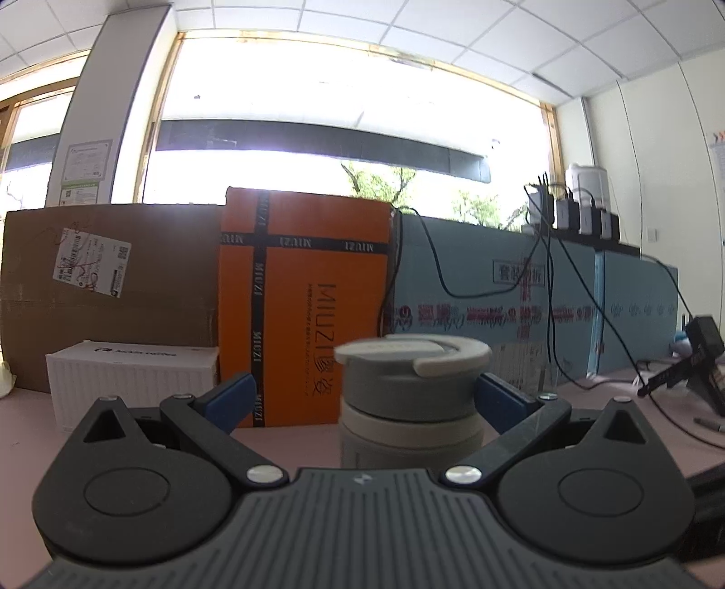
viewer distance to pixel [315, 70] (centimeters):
237.5
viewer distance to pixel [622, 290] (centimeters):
61.0
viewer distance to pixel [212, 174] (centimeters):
300.7
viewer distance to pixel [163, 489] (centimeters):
4.9
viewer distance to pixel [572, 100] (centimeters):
224.3
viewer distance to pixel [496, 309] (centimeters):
48.6
